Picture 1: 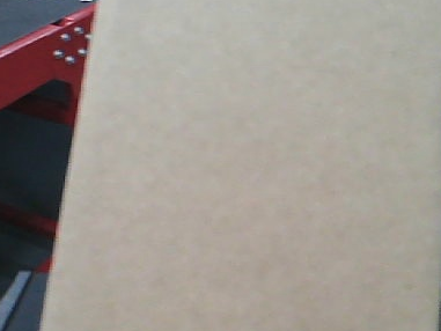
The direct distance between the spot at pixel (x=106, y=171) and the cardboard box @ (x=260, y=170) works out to 2 centimetres.
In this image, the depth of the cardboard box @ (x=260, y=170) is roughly 8 centimetres.
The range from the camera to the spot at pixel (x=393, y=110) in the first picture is 8 centimetres.
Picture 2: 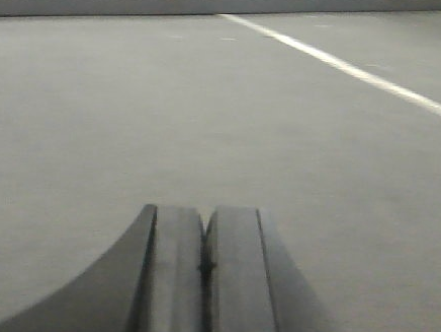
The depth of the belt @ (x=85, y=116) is 52 centimetres.
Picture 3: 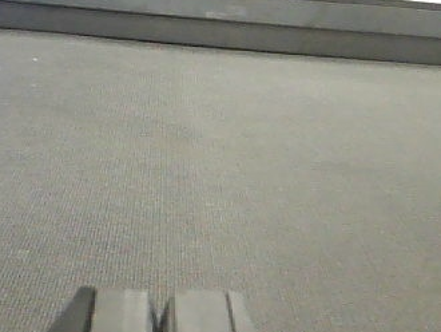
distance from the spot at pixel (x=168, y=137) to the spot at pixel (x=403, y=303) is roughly 28 centimetres
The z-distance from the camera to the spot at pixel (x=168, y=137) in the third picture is 61 centimetres.
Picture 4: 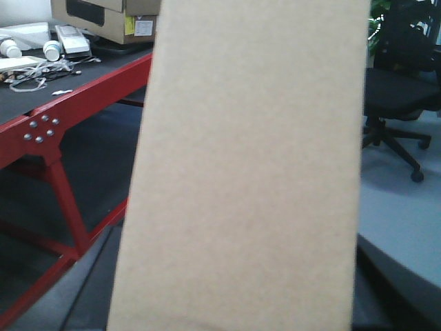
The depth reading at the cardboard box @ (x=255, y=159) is 8 centimetres.
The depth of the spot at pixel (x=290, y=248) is 7 centimetres.
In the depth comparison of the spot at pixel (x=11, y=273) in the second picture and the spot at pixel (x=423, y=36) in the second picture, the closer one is the spot at pixel (x=11, y=273) in the second picture.
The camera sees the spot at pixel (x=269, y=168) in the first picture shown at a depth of 8 centimetres.
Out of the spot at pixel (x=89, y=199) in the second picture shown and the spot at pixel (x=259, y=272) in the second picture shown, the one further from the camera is the spot at pixel (x=89, y=199) in the second picture shown.
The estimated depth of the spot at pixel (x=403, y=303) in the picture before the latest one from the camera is 39 centimetres.
